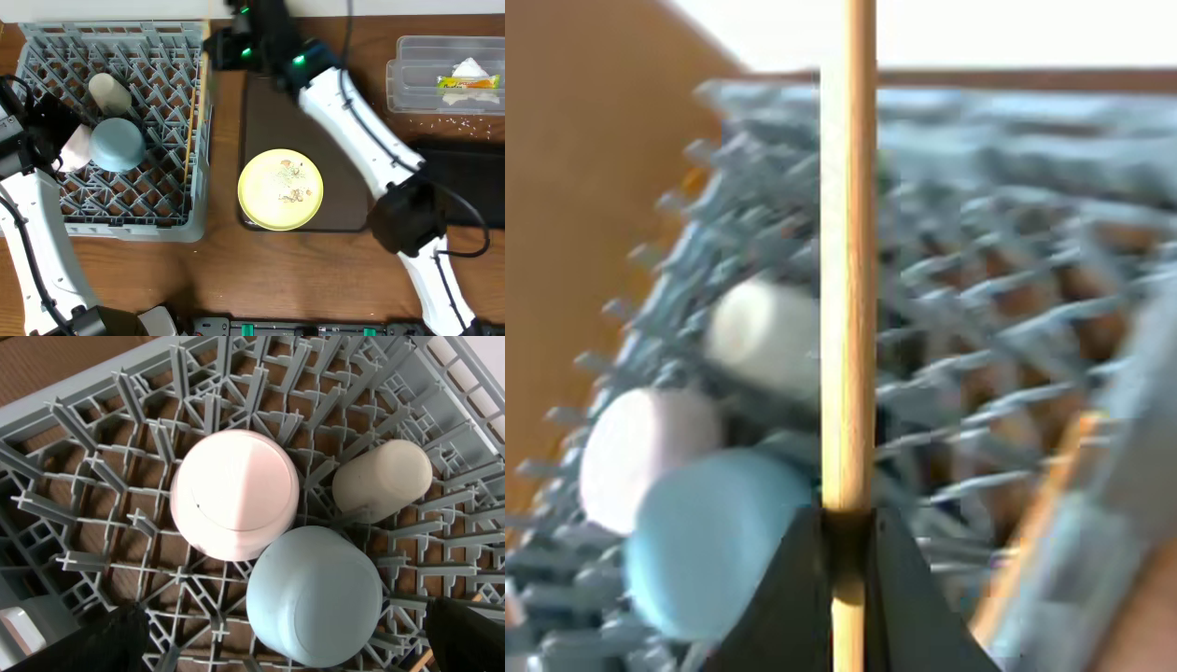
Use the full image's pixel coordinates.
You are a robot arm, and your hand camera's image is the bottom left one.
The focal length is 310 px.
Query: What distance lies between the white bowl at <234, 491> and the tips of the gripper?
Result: 16 cm.
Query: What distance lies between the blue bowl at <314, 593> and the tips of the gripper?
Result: 15 cm.
